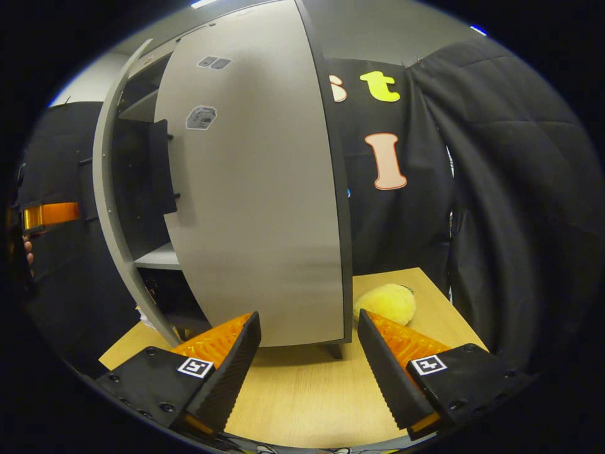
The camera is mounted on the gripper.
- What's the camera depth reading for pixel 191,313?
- 44.5 cm
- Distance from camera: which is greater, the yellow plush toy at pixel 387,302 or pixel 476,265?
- pixel 476,265
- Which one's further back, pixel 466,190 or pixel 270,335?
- pixel 466,190
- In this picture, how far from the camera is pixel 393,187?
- 83.9 cm
